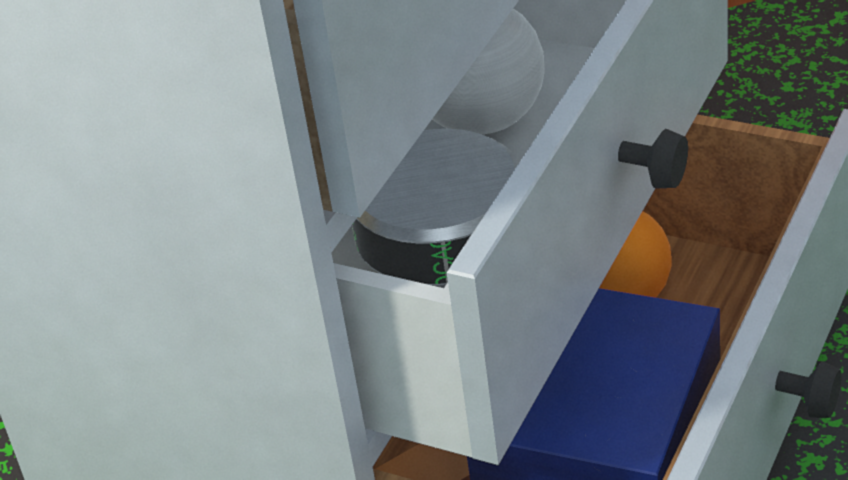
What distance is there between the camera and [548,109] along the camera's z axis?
95.6 cm

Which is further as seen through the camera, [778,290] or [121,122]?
[778,290]

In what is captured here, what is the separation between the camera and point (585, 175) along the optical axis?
798 millimetres

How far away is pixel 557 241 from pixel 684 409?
0.374 feet

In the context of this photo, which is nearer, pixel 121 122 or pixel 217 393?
pixel 121 122

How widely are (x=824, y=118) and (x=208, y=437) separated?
1.692 feet

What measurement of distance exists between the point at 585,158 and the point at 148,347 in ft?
0.678

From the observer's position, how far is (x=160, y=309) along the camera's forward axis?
767mm

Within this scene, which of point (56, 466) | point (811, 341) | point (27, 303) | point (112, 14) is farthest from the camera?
point (811, 341)

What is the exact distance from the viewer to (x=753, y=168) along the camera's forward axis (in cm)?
99.9

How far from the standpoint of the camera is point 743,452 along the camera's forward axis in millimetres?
848

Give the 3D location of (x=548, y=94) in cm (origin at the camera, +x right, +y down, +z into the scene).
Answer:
(6.6, -7.7, 96.6)

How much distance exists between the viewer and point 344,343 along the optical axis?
0.746m

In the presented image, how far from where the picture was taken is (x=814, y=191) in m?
0.911

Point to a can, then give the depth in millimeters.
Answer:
(432, 204), 850 millimeters

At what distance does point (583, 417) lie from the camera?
2.737 ft

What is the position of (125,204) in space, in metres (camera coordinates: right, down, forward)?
(-0.120, -0.014, 0.732)

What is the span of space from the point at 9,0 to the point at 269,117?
0.111m
